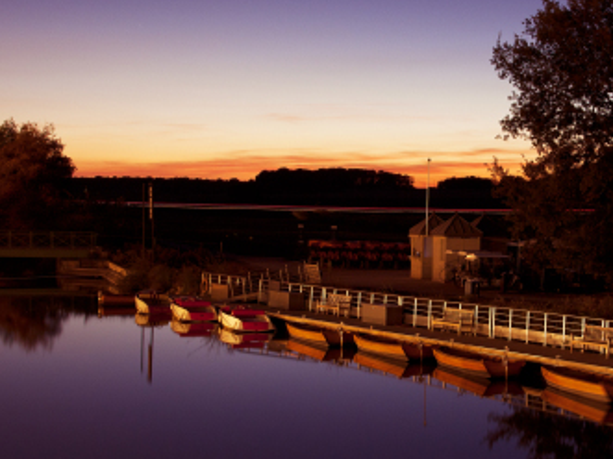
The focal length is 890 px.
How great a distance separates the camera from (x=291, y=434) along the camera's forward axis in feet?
76.4

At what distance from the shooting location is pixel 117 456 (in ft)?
70.0

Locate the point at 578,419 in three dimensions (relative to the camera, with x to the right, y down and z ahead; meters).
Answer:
(7.11, 4.96, 22.97)

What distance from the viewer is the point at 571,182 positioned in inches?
1311

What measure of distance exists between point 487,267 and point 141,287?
2210cm

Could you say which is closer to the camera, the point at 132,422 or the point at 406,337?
the point at 132,422

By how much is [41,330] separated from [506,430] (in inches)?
1062

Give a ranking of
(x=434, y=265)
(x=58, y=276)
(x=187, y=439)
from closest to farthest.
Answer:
(x=187, y=439) < (x=434, y=265) < (x=58, y=276)

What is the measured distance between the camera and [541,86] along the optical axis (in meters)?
34.2

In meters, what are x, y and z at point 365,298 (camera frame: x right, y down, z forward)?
(2.53, 2.93, 37.82)

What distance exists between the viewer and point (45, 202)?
235 ft

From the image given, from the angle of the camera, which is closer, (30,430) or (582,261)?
(30,430)

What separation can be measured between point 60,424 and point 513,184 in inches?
768

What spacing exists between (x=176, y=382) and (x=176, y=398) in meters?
2.73

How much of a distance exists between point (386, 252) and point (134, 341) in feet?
83.2

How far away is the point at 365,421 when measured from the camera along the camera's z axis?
24.3 meters

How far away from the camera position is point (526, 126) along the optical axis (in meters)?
34.4

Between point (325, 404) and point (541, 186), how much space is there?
1339 centimetres

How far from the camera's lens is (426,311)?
3419 cm

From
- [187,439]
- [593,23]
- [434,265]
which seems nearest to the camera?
[187,439]

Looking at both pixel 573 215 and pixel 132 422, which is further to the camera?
pixel 573 215

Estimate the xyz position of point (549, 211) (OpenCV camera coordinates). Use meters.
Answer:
(9.37, -0.67, 33.83)

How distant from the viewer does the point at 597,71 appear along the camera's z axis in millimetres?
32487
